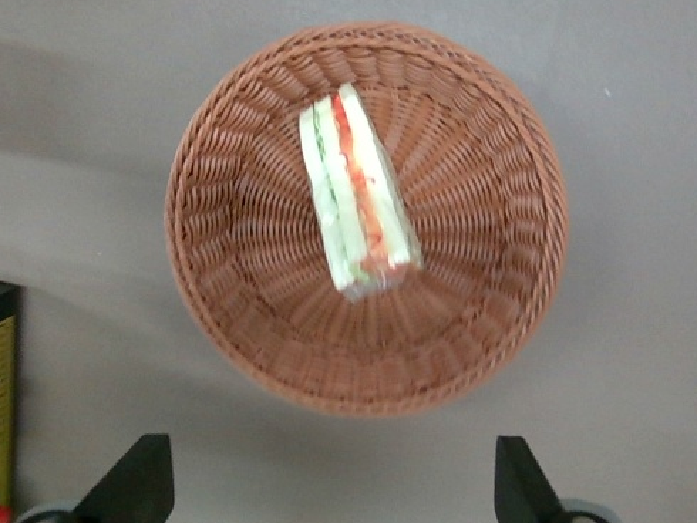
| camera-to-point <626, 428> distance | 48 cm |
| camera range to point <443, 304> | 46 cm |
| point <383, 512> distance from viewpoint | 53 cm |
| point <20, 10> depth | 43 cm |
